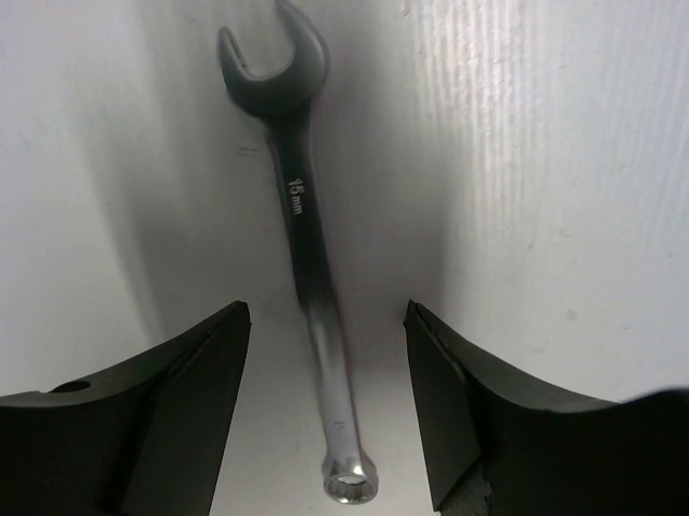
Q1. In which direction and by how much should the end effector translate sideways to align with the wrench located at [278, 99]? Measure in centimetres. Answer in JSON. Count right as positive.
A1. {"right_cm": -1.3}

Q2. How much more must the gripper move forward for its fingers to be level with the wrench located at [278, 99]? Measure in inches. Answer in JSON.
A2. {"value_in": 1.2}

